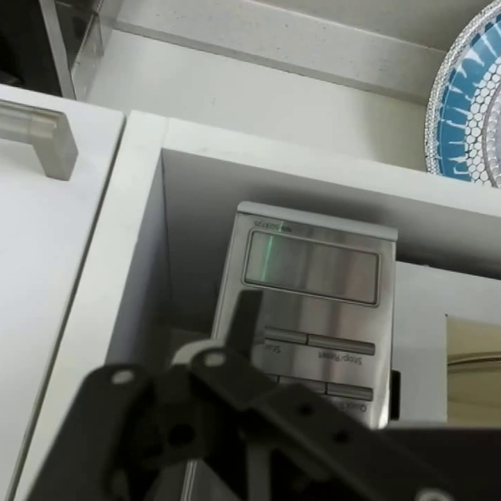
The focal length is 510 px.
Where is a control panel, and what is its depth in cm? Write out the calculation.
Position in the image: (319, 316)
Edges: (218, 297), (392, 329)
Span in pixels = √((392 − 218)² + (329 − 297)²) = 177 px
Actual span ≈ 8.7 cm
Depth = focal length × actual span ÷ span in pixels = 510 × 8.7 ÷ 177 = 25.1 cm
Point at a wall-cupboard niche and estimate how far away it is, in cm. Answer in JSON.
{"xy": [215, 182], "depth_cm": 27.5}
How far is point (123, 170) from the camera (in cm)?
24.5
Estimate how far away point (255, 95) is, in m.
0.733
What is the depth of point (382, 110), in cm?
77.0
